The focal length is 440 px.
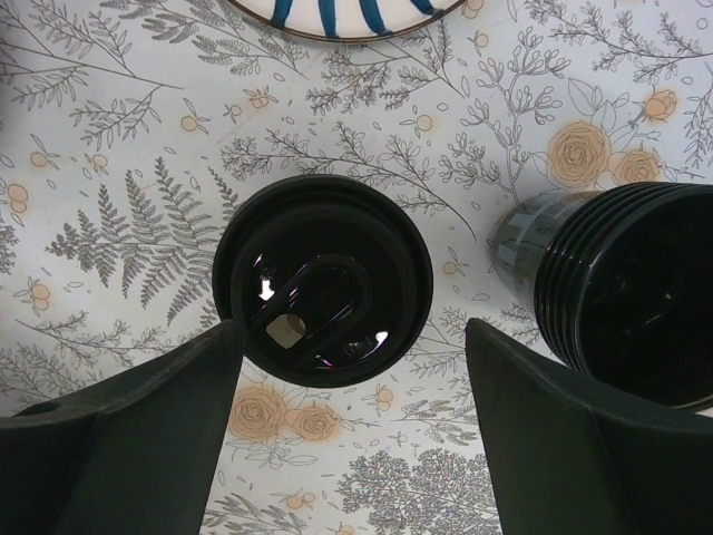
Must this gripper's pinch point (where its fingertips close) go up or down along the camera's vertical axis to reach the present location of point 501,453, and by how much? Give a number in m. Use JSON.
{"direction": "down", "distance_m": 0.027}

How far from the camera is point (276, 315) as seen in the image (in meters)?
0.168

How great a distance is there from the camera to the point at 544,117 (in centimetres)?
25.9

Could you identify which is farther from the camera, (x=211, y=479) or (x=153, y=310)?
(x=153, y=310)

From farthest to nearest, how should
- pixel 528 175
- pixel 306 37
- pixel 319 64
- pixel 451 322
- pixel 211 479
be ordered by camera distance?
pixel 451 322, pixel 528 175, pixel 319 64, pixel 306 37, pixel 211 479

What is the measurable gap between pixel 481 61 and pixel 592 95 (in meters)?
0.070

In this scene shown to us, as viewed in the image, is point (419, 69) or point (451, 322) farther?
point (451, 322)

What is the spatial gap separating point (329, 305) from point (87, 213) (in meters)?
0.179

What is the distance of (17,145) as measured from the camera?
0.245 metres

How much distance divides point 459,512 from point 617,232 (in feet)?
0.872

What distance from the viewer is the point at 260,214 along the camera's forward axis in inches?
6.35

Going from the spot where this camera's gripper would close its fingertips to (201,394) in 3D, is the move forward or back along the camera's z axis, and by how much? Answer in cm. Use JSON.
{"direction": "back", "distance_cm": 3.9}

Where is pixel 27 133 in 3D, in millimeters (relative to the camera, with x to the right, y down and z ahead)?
(-185, -78, 243)

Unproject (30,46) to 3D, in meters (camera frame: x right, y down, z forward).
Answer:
(-0.175, -0.121, 0.233)

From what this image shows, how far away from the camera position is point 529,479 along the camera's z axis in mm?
94

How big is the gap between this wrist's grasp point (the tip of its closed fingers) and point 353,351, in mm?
27

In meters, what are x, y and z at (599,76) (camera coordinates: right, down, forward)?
(0.143, -0.115, 0.255)

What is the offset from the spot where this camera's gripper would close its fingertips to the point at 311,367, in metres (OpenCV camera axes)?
(-0.017, 0.019, 0.025)

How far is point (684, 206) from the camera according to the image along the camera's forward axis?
15.5 centimetres

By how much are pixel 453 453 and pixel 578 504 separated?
0.852 ft

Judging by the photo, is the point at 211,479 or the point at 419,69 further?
the point at 419,69

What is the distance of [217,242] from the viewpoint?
266 mm

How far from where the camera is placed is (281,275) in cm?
16.4

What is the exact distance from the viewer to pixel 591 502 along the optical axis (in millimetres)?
70

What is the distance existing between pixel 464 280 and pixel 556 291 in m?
0.112

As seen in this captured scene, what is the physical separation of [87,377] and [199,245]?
0.386 ft

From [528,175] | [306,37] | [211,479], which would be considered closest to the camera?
[211,479]
